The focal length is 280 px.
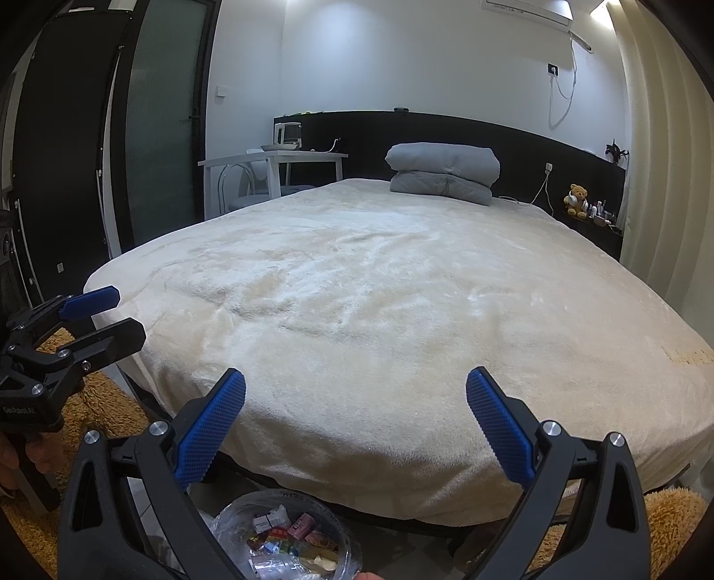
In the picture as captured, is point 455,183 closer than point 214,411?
No

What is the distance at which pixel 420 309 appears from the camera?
0.330 m

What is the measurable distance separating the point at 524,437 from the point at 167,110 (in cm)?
186.9

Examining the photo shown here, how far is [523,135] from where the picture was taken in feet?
4.819

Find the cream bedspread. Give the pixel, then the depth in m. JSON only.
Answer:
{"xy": [379, 289], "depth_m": 0.371}

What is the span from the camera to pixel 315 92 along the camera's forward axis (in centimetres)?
183.6

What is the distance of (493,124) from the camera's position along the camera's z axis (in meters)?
1.520

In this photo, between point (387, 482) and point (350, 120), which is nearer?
point (387, 482)

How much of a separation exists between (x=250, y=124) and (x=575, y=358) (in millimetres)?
2338

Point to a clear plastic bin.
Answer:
(286, 535)

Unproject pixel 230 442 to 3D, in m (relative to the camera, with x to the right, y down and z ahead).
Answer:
(-0.151, 0.178, 0.275)

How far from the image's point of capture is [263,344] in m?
0.294

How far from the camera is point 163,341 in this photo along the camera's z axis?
29.0cm

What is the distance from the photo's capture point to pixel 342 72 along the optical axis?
169.6 cm

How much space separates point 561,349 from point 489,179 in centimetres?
143.8

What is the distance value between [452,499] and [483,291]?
0.955 ft

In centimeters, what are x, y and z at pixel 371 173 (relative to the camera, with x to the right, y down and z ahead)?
(14.3, -95.8, 198.9)

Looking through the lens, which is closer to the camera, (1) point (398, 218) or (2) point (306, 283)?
(2) point (306, 283)

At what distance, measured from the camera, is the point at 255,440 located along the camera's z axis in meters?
0.252
